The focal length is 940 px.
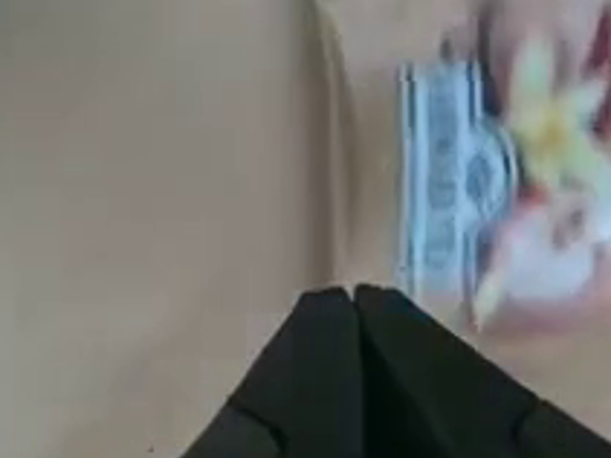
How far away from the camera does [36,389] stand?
4.99 inches

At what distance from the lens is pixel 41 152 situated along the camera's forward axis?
0.116 meters

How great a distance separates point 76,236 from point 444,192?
0.051 meters

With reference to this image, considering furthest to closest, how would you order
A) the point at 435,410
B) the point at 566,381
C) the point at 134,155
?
1. the point at 566,381
2. the point at 134,155
3. the point at 435,410

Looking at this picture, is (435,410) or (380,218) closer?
(435,410)

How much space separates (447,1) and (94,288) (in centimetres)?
6.1

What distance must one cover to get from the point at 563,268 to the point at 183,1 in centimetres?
7.0

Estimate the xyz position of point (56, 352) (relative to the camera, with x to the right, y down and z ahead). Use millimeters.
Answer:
(-34, 16, 126)

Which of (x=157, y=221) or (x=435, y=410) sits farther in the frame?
(x=157, y=221)

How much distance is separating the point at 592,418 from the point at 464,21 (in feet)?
0.230

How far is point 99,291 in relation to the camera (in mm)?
125

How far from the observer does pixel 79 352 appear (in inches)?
4.99

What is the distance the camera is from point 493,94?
0.131 meters

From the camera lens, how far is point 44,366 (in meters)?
0.126

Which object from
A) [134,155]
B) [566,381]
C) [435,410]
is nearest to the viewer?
[435,410]

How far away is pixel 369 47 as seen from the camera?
0.123m

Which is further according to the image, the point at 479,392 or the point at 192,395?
the point at 192,395

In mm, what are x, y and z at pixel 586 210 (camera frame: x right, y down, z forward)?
(41, -3, 141)

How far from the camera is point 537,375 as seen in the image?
15.0 cm

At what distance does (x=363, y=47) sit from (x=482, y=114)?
20 mm

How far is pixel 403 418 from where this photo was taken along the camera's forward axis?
0.079 metres

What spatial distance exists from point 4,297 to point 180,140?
3.1cm

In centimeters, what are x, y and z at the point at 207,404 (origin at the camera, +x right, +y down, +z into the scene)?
(-1.4, 2.5, 13.5)
